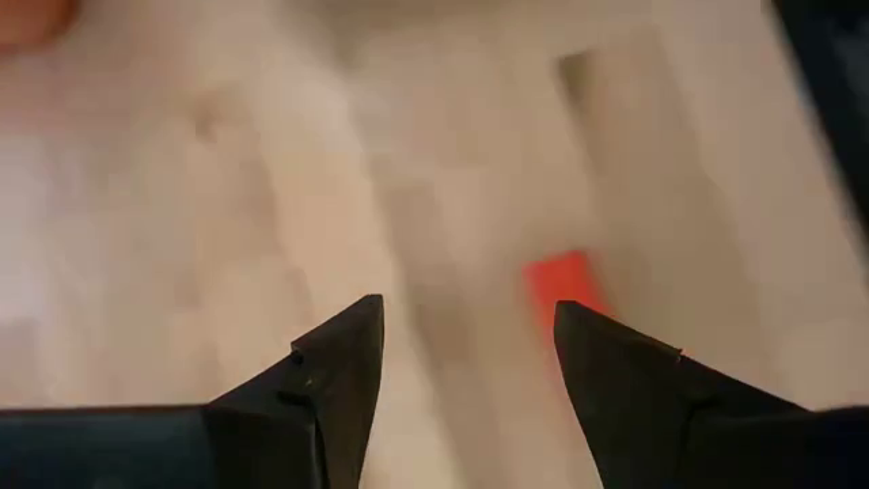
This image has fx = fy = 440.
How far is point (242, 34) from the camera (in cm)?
21.4
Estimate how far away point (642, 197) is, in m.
0.186
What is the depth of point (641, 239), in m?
0.185
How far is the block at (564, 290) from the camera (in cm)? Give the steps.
Actual size ≈ 2.7 cm
Edge pixels: (533, 303), (594, 279)
Size in pixels = √((594 - 533)² + (303 - 279)²) = 66 px
Distance from the camera = focal length · actual size / size in pixels = 440 · 2.7 / 66 = 18.0 cm
